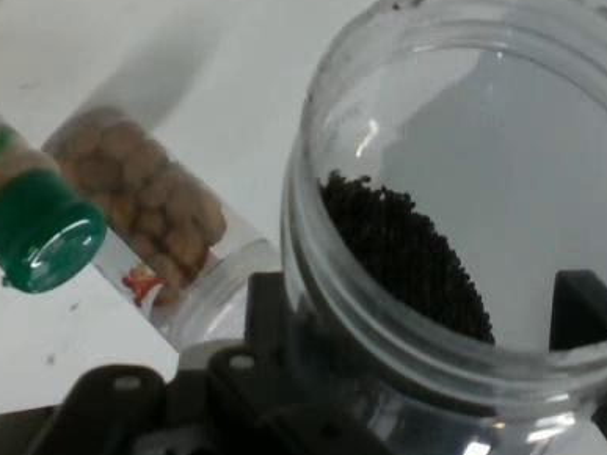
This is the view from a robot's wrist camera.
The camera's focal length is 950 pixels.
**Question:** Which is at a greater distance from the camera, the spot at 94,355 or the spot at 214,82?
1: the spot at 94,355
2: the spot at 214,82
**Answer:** 1

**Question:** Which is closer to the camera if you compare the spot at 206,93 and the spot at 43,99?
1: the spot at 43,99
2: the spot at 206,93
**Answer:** 1

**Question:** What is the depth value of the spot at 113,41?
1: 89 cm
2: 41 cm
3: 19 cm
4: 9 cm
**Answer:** 2

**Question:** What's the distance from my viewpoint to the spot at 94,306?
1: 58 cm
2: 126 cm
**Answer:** 1

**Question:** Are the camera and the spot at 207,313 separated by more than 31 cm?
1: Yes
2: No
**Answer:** 1

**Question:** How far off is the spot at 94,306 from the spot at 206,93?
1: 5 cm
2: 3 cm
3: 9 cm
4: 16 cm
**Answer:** 4

